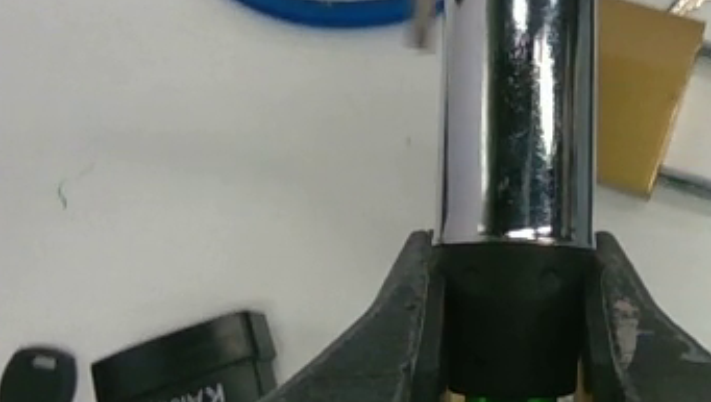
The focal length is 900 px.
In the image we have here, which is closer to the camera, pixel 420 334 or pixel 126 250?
pixel 420 334

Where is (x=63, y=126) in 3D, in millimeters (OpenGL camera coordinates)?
(-112, 31, -383)

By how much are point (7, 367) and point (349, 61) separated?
16.4 cm

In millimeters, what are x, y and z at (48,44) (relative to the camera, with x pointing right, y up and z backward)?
(-122, 65, -395)

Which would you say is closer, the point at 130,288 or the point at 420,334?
the point at 420,334

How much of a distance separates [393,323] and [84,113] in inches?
11.93

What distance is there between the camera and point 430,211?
0.325 meters

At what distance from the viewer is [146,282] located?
353 mm

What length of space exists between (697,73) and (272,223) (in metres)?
0.164

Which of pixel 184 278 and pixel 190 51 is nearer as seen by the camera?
pixel 184 278

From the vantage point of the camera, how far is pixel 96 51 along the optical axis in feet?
1.269

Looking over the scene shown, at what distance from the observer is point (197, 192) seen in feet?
1.168

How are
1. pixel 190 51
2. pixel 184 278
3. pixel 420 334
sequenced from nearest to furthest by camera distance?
1. pixel 420 334
2. pixel 184 278
3. pixel 190 51

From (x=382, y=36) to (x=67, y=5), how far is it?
0.453 feet

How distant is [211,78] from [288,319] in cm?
10.2

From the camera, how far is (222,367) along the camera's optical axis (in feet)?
1.008

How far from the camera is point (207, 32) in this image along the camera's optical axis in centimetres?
37.3

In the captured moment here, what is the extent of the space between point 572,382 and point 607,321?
1.7cm

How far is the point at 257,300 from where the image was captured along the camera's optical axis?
0.337m

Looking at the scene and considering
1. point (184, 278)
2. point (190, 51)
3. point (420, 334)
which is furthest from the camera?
point (190, 51)

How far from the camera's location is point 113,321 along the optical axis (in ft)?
1.159

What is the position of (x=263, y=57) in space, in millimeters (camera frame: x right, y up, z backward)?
(-34, 57, -362)

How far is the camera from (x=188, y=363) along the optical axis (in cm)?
31.0
